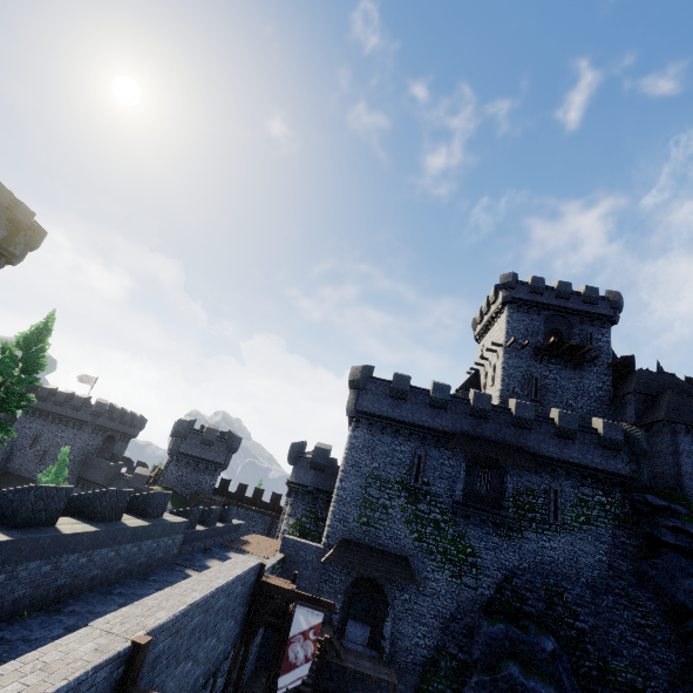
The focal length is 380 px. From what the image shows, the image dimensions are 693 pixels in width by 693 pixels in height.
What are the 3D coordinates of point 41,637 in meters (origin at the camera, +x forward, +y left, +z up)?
(8.09, 6.50, -6.20)

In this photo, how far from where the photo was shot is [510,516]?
25119 millimetres

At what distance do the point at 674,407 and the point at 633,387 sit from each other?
10.9ft

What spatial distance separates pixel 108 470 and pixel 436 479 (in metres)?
31.6

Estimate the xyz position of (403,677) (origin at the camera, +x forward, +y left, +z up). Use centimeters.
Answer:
(2244, -335, -1930)

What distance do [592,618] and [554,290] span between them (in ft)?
88.9

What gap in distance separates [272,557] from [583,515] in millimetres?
20486

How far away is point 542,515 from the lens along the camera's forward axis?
83.9 ft

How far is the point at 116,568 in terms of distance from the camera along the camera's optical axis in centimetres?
1206

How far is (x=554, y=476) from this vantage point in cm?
2632

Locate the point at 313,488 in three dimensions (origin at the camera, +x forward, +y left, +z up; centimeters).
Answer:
(3064, 265, -1149)

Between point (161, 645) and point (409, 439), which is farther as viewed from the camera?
point (409, 439)

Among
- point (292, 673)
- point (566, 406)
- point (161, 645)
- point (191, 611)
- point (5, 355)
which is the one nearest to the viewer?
point (161, 645)

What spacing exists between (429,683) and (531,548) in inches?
392

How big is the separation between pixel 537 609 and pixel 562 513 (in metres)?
6.03

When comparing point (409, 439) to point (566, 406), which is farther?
point (566, 406)

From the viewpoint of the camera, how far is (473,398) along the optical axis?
27.8 m

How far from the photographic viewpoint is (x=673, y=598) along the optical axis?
22.8 metres

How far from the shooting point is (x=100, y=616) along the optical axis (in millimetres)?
9694

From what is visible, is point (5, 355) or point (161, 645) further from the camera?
point (5, 355)

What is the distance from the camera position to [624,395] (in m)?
32.4

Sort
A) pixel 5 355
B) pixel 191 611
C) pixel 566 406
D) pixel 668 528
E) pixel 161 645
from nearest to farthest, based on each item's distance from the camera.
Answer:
pixel 161 645 → pixel 191 611 → pixel 668 528 → pixel 5 355 → pixel 566 406

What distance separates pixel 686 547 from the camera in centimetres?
2347
